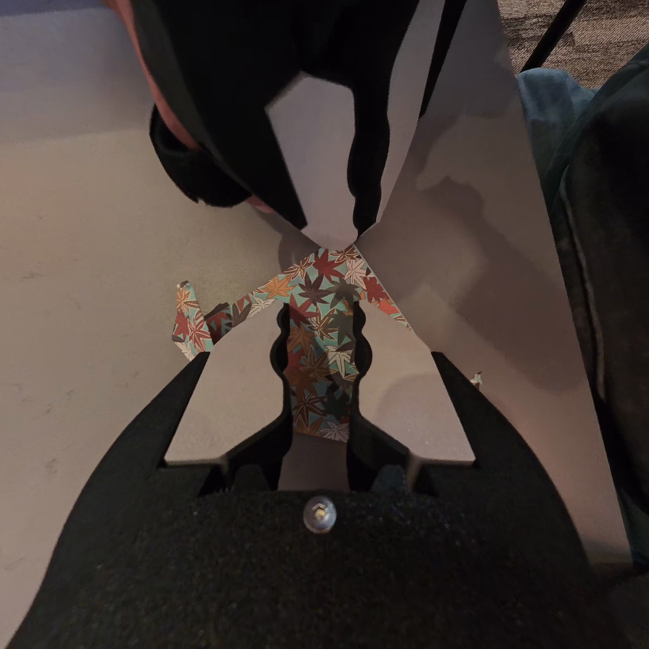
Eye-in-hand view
Comparing how far point (83, 351) and point (414, 120) are from the camera, the farther is point (83, 351).
Point (590, 34) appears at a camera distance of 99.2 cm.
Depth-wise, of point (194, 414) and point (107, 192), the nearer is point (194, 414).
The depth of point (121, 253) is 15.1 cm.
The depth of point (34, 566) is 13.0 cm.
